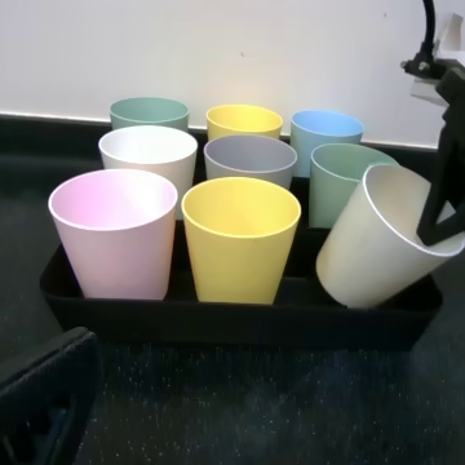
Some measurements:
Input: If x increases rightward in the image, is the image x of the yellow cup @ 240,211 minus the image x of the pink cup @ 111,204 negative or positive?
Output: Positive.
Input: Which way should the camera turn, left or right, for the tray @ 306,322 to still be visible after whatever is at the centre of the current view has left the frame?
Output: Right.
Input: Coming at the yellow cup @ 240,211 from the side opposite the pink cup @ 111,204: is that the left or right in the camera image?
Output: Right.
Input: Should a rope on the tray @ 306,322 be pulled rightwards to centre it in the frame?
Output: No.
